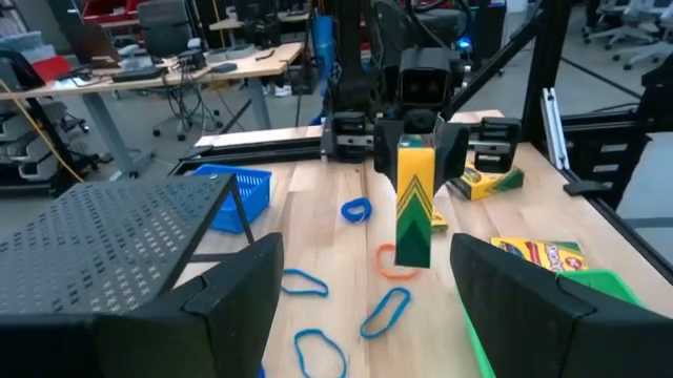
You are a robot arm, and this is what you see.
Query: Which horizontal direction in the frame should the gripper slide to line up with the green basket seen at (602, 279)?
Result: right
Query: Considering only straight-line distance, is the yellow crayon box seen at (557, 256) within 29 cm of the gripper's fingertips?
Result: no
